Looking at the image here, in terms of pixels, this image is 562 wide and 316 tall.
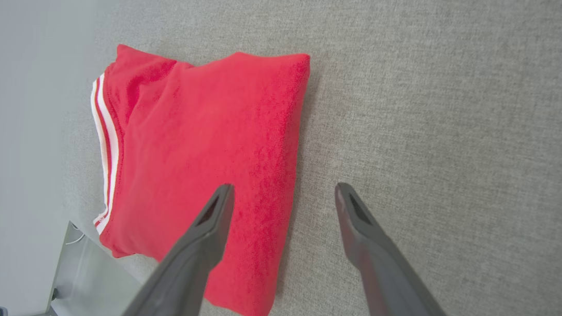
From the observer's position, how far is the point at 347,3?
0.157 meters

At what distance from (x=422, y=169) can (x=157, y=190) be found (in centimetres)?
17.7

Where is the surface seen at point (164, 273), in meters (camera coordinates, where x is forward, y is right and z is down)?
(0.067, -0.030, 0.030)

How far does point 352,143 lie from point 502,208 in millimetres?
73

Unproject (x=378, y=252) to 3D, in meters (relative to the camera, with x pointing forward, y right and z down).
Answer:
(0.070, 0.028, 0.027)

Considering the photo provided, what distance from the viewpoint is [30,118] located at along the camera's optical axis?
68.2 centimetres

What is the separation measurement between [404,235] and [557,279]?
0.194 feet

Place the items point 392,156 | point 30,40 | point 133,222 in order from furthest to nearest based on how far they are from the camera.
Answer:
point 30,40 > point 133,222 > point 392,156

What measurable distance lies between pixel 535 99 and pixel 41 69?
0.967 metres

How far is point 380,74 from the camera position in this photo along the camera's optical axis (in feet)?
0.452

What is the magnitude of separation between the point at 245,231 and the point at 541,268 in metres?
0.138

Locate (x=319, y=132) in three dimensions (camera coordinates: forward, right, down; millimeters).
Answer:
(153, 23, -15)

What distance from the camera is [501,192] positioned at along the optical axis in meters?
0.102

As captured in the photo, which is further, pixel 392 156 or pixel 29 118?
pixel 29 118

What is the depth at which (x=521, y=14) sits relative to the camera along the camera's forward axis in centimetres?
10.7

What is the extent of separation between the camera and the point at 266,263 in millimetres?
144

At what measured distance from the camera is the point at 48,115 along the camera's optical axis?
703 millimetres

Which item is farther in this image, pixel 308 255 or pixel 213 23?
pixel 213 23

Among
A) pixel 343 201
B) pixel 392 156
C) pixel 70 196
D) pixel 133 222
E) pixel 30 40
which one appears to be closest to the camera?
pixel 343 201

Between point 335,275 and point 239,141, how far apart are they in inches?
3.83

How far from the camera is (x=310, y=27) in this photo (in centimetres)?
16.9

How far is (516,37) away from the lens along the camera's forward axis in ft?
0.349

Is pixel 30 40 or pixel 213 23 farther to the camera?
pixel 30 40
